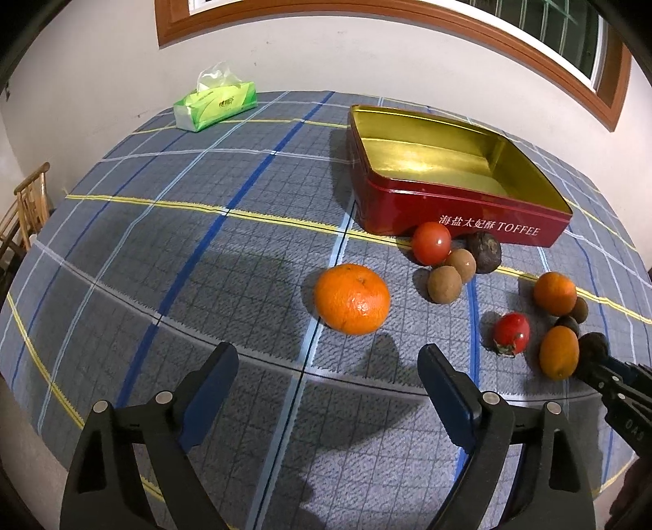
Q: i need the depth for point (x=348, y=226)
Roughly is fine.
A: Roughly 20 cm.
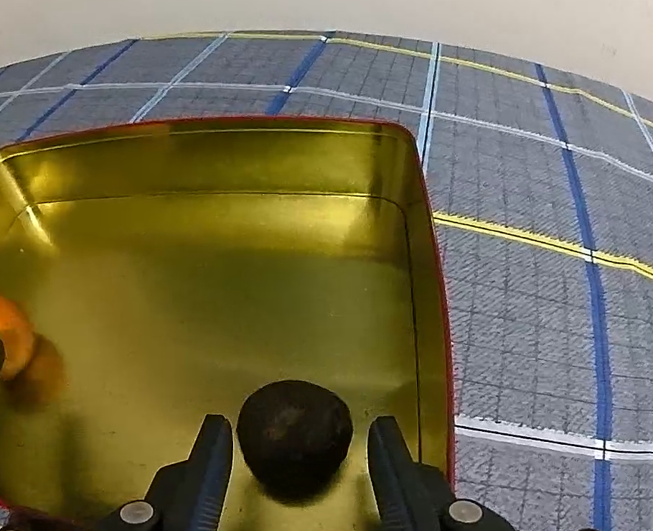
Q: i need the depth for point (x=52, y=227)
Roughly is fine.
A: Roughly 22 cm.
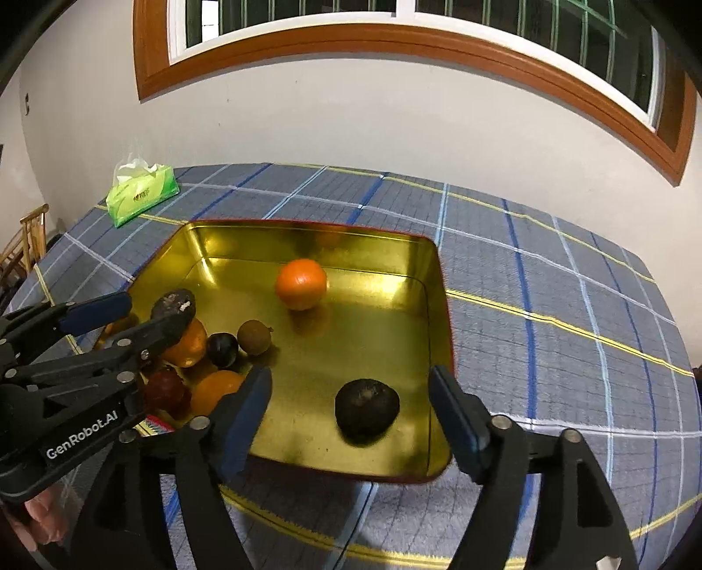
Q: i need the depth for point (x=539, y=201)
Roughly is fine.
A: Roughly 46 cm.
